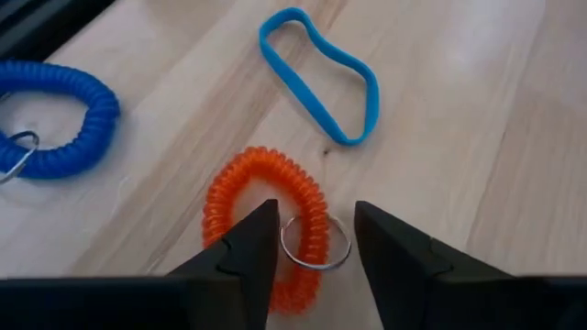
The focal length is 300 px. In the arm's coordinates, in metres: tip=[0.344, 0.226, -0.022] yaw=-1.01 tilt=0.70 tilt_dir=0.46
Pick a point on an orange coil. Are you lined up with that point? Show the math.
Orange coil: pixel (315, 235)
Going straight down, the gripper lands at: (321, 214)
Gap right in the image ≈ -0.004 m
Gap up in the image ≈ -0.009 m
Image right, in the arm's axes = (cos(yaw), sin(yaw)) = (cos(-1.01), sin(-1.01)) = (0.532, -0.847)
Image up, in the arm's axes = (-sin(yaw), cos(yaw)) = (0.847, 0.532)
Move = gap right × image right + gap up × image up = -0.004 × (0.532, -0.847) + (-0.009) × (0.847, 0.532) = (-0.010, -0.001) m
Goal = tip + move = (0.344, 0.226) + (-0.010, -0.001) = (0.334, 0.225) m
Length of the move = √((-0.010)² + (-0.001)²) = 0.010 m
Lined up (within 0.02 m)? 0.010 < 0.02, so yes
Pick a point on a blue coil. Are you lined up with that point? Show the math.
Blue coil: pixel (55, 120)
Going straight down, the gripper lands at: (321, 214)
Gap right in the image ≈ -0.095 m
Gap up in the image ≈ 0.030 m
Image right, in the arm's axes = (cos(yaw), sin(yaw)) = (cos(-1.01), sin(-1.01)) = (0.532, -0.847)
Image up, in the arm's axes = (-sin(yaw), cos(yaw)) = (0.847, 0.532)
Move = gap right × image right + gap up × image up = -0.095 × (0.532, -0.847) + 0.030 × (0.847, 0.532) = (-0.025, 0.096) m
Goal = tip + move = (0.344, 0.226) + (-0.025, 0.096) = (0.319, 0.322) m
Length of the move = √((-0.025)² + 0.096²) = 0.099 m
Lined up (within 0.02 m)? 0.099 ≥ 0.02, so no
